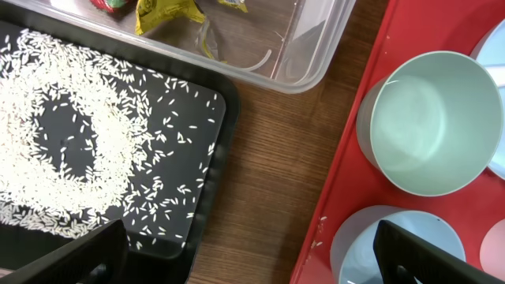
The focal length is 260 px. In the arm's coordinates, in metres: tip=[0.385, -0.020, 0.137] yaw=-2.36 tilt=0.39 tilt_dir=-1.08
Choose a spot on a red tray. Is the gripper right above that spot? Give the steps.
Red tray: pixel (427, 26)
Going straight down, the gripper lands at: (233, 165)
Gap right in the image ≈ 0.185 m
Gap up in the image ≈ 0.134 m
Image right, in the arm's axes = (cos(yaw), sin(yaw)) = (cos(-2.36), sin(-2.36)) = (-0.710, -0.704)
Image up, in the arm's axes = (-sin(yaw), cos(yaw)) = (0.704, -0.710)
Move = gap right · image right + gap up · image up = 0.185 · (-0.710, -0.704) + 0.134 · (0.704, -0.710) = (-0.037, -0.225) m
Goal = tip + move = (0.385, -0.020) + (-0.037, -0.225) = (0.348, -0.245) m
Distance to move = √((-0.037)² + (-0.225)²) = 0.228 m
Lined up (within 0.02 m)? 0.228 ≥ 0.02, so no
